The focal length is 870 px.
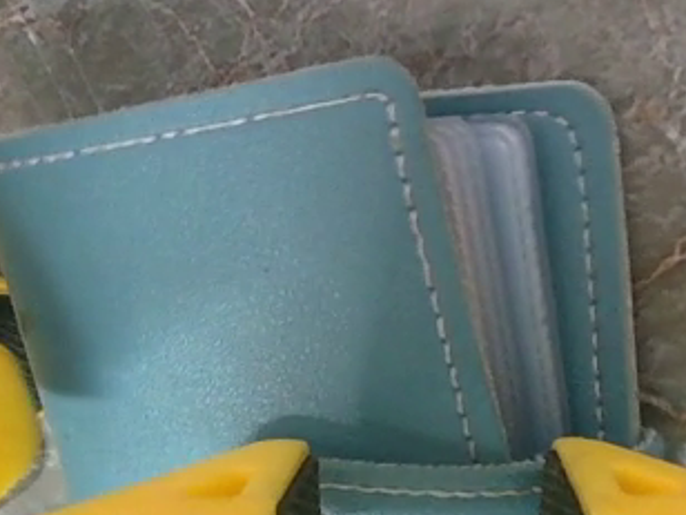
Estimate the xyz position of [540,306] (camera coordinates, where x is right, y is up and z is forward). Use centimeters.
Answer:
(2.1, -0.5, 9.4)

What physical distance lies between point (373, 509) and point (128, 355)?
0.035 m

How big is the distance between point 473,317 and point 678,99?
0.031m

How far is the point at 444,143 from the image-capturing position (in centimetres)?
9.2

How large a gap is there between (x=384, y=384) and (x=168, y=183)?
0.107ft

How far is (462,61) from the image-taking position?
0.098 m

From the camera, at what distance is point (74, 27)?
0.128m

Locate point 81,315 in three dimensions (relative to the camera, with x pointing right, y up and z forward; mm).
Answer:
(-32, -7, 113)

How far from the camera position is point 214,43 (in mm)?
115

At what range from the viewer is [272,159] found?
93 millimetres

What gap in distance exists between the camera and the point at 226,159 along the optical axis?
0.095 meters

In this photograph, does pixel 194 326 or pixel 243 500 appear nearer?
pixel 243 500

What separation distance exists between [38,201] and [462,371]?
0.056m

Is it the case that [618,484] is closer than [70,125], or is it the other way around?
[618,484]

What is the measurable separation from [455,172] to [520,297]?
0.050 feet

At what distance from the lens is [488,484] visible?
0.312 feet

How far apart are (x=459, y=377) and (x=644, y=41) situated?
1.58 inches

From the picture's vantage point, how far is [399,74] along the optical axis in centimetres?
8.4

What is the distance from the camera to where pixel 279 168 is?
0.093m

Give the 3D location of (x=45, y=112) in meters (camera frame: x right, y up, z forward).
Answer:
(-0.045, 0.023, 0.137)
